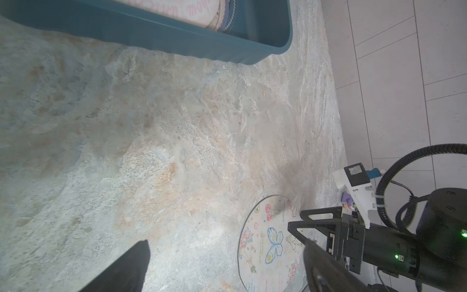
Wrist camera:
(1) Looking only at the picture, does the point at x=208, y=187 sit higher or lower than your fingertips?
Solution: The point at x=208, y=187 is higher in the picture.
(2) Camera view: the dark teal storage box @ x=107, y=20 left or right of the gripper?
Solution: Left for the dark teal storage box @ x=107, y=20.
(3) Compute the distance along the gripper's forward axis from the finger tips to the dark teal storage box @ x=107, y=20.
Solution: 102 millimeters along the approach axis.
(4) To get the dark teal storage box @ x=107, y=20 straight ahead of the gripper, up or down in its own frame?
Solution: Go up.
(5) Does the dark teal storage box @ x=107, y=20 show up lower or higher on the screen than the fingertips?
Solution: The dark teal storage box @ x=107, y=20 is higher in the picture.
